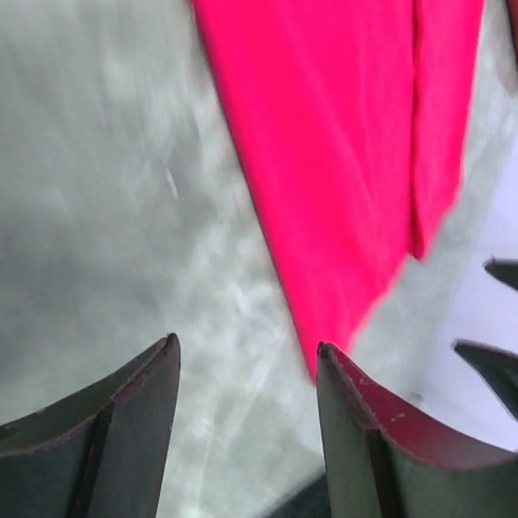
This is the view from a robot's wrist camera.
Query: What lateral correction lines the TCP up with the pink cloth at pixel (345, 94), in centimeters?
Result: Roughly 4.5 centimeters right.
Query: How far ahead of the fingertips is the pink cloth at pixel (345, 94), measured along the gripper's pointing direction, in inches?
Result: Estimated 6.1 inches.
